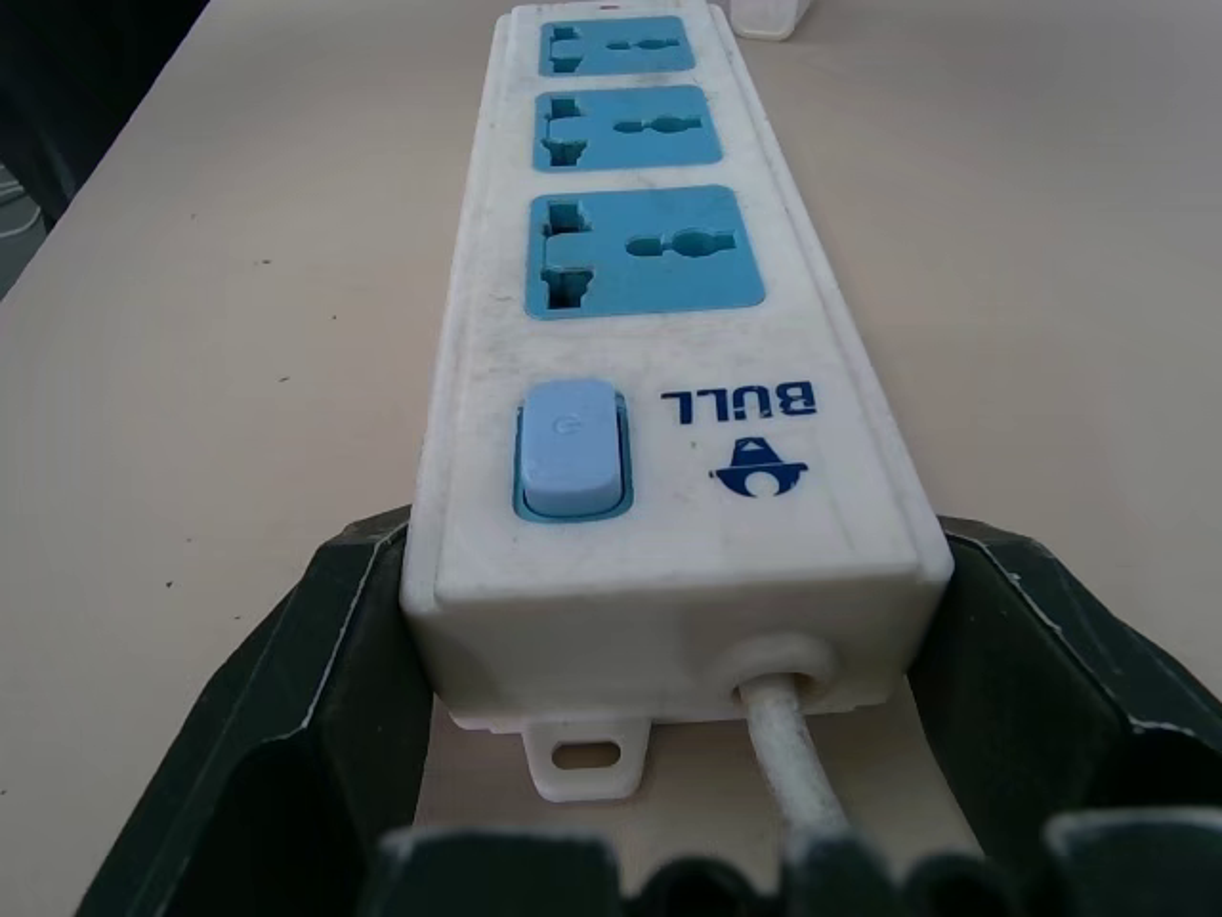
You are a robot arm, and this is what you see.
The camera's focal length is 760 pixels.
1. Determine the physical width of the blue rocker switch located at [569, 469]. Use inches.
Around 0.4 inches
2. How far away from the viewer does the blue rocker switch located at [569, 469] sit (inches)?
Around 3.1 inches
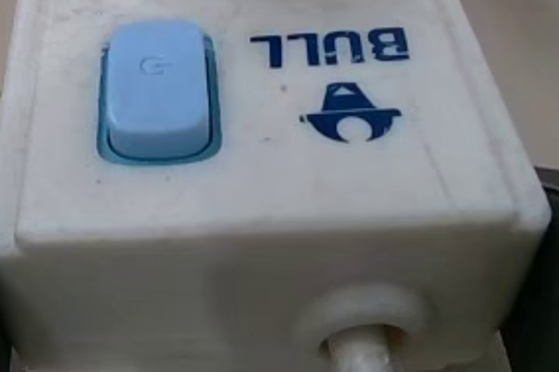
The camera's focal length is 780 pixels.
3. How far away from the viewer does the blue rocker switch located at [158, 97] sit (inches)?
Around 3.1 inches
